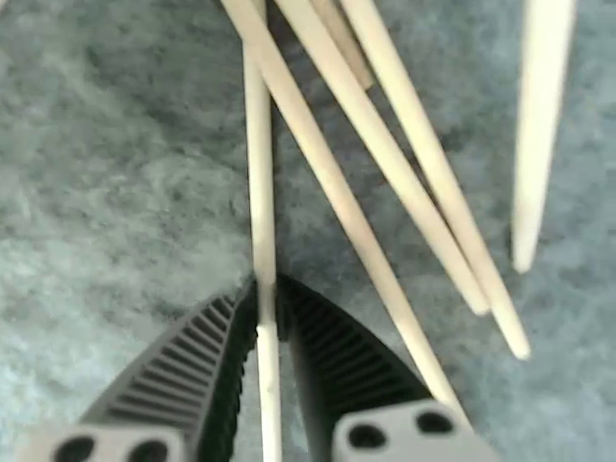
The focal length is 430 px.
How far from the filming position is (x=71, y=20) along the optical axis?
10.1 cm

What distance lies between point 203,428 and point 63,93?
85 mm

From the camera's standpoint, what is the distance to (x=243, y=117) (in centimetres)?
10.6

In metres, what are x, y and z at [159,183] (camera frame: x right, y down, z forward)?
(-0.038, -0.013, 0.111)

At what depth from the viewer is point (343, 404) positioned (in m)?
0.09

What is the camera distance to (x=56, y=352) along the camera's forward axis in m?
0.13

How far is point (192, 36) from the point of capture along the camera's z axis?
3.98 inches

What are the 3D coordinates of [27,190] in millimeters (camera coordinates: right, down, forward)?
(-72, -11, 113)

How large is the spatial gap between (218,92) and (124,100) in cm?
2.3

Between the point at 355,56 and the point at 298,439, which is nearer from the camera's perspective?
the point at 355,56

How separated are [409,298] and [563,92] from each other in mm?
63

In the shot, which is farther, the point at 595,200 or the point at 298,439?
the point at 298,439

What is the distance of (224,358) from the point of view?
9.4cm

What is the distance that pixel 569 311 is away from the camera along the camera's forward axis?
118 mm

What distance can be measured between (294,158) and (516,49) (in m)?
0.06

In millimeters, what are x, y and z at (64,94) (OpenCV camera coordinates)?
(-59, -33, 106)

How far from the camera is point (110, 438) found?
2.76 inches

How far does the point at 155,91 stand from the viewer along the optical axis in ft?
0.34

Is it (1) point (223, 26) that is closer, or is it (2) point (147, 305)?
(1) point (223, 26)
